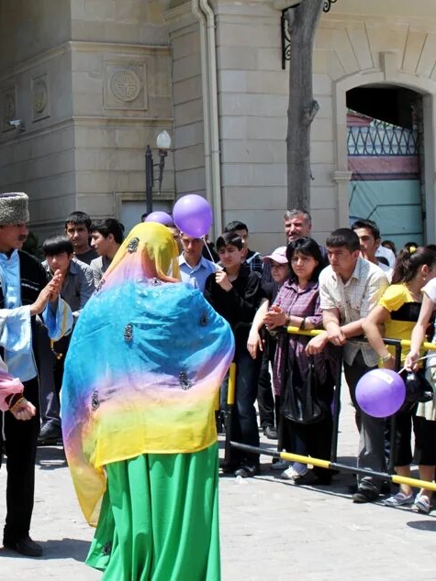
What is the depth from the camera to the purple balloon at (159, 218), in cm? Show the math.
Opposite edges: (145, 218), (174, 225)
Physical size across the line of sight: about 21.2 cm
Size in the image = sqrt((174 - 145)^2 + (225 - 218)^2) = 30 px
Focal length: about 1220 px
Depth = focal length * physical size / size in the image = 1220 * 21.2 / 30 = 862.1 cm
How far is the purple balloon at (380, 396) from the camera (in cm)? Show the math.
Opposite edges: (354, 393), (405, 393)
Physical size across the line of sight: about 27.5 cm
Size in the image = 405 - 354 = 51 px
Depth = focal length * physical size / size in the image = 1220 * 27.5 / 51 = 657.8 cm
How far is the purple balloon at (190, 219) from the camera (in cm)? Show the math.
Opposite edges: (192, 194), (192, 237)
Physical size across the line of sight: about 28.2 cm
Size in the image = 237 - 194 = 43 px
Depth = focal length * physical size / size in the image = 1220 * 28.2 / 43 = 800.1 cm
